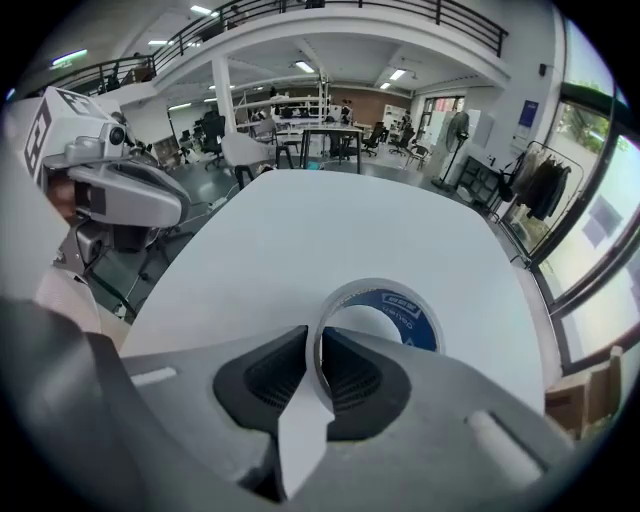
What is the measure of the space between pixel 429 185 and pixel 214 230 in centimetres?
340.0

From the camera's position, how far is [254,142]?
100.1 cm

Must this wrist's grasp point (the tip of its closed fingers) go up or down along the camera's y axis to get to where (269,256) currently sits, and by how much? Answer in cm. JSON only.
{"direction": "up", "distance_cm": 4.8}

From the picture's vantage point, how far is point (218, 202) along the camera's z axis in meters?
1.881

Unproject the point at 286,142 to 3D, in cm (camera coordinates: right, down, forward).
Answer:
(-72.7, -267.9, 318.4)

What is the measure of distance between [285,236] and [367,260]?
0.391ft

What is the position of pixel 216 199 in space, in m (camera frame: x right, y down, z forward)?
(-1.490, -0.793, 1.961)

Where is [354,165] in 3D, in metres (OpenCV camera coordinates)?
(0.731, -1.675, 2.638)

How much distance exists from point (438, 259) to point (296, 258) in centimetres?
21.2

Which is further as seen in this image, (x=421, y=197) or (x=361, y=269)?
(x=421, y=197)

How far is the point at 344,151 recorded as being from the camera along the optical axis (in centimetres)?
270.9

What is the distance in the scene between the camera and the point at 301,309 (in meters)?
0.149

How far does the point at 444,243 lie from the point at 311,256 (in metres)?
0.230

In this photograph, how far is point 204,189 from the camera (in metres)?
2.211

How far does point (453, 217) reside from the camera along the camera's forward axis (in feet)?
0.877

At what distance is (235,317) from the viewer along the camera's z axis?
5.44 inches

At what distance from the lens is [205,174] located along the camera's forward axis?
2689 millimetres

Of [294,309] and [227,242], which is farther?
[227,242]

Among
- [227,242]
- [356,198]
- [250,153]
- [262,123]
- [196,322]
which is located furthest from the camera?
[262,123]

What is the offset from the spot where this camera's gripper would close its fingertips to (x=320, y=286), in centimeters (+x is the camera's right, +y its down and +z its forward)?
(1.1, -1.5, 6.0)

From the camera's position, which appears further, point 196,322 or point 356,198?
point 356,198

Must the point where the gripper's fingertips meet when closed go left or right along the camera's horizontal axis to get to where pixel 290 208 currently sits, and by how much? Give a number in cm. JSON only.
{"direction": "left", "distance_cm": 3.9}

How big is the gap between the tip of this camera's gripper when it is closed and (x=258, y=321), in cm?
6.2

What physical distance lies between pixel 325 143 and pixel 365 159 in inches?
43.19

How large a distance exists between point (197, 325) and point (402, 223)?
0.327 m

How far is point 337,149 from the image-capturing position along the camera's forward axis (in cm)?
275.5

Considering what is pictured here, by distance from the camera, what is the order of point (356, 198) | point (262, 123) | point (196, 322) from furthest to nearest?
1. point (262, 123)
2. point (356, 198)
3. point (196, 322)
